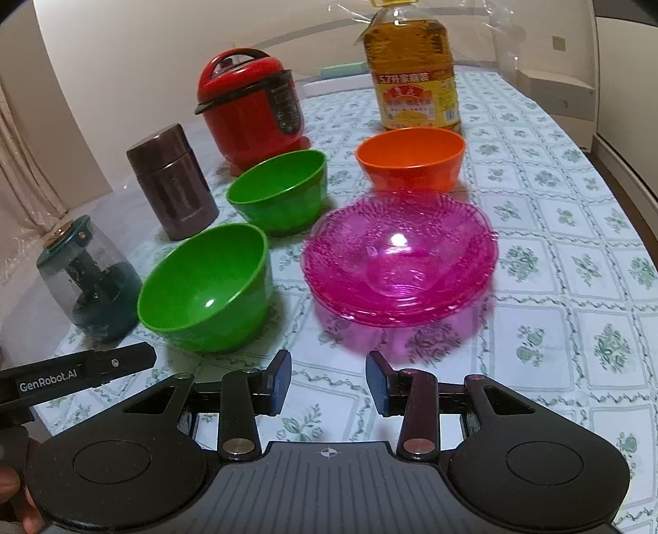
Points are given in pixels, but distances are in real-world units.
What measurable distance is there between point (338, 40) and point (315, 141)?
1.343 m

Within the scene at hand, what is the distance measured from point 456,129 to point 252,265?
0.494 meters

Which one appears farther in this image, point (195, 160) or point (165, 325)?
point (195, 160)

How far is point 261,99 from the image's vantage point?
1.702ft

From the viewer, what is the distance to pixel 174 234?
504 millimetres

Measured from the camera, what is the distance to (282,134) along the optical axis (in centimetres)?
58.5

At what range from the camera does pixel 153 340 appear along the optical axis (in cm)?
33.4

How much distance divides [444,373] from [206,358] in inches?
9.04

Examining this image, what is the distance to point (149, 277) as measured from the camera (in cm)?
29.9

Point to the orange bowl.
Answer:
[411, 158]

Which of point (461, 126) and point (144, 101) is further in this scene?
point (144, 101)

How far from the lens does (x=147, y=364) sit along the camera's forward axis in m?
0.181

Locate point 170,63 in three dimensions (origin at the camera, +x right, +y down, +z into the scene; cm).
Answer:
(-84.1, -118.2, 116.1)

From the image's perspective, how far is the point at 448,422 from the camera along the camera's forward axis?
185 mm

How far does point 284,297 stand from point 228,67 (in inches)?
22.16

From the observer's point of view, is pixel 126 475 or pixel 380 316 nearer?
pixel 126 475

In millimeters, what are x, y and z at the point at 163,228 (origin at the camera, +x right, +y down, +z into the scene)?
(-305, -105, 509)

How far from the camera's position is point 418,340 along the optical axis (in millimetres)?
253
